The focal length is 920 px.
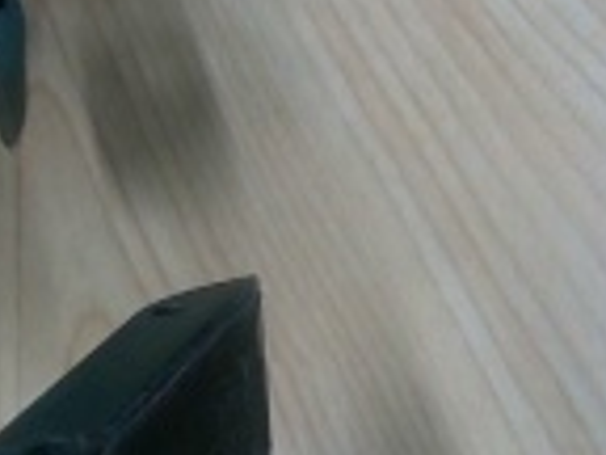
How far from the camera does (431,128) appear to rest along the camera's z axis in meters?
0.160

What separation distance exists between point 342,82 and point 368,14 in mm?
18

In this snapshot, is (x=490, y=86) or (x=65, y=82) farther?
(x=65, y=82)

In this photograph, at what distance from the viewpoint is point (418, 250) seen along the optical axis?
5.71 inches

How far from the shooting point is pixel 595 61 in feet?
0.523

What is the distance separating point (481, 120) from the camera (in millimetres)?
159

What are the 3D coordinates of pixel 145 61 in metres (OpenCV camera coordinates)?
(-0.029, -0.032, 0.191)

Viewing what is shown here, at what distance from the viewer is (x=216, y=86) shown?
18.1 cm

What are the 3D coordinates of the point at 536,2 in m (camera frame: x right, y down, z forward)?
(0.044, -0.043, 0.173)

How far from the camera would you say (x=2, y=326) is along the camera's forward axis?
0.159 m

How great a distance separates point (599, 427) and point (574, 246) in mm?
31

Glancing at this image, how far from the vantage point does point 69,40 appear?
0.657 ft

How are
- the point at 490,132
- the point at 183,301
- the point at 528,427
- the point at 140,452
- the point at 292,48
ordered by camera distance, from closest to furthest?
1. the point at 140,452
2. the point at 183,301
3. the point at 528,427
4. the point at 490,132
5. the point at 292,48

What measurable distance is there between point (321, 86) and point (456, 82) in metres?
0.025

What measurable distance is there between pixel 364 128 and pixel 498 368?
0.055 meters

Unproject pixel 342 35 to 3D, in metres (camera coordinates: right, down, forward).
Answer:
(0.008, -0.036, 0.181)

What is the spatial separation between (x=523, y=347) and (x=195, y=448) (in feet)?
0.205

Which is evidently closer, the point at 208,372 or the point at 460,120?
the point at 208,372

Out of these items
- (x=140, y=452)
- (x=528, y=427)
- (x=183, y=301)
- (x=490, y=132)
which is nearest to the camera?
(x=140, y=452)

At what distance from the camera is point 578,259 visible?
13.5 cm

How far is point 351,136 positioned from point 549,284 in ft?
0.156

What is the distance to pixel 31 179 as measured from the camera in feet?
0.587

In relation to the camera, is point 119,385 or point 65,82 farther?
point 65,82
